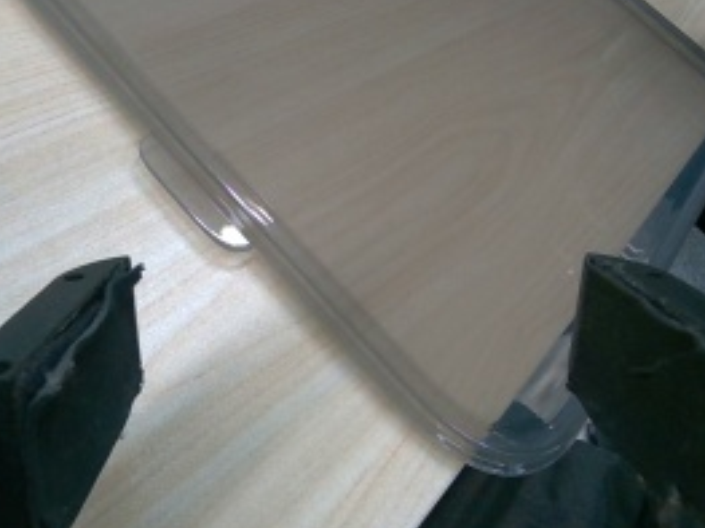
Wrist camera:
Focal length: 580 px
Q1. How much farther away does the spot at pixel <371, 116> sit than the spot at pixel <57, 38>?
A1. Approximately 4.5 centimetres

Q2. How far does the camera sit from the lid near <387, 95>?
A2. Approximately 22.4 centimetres

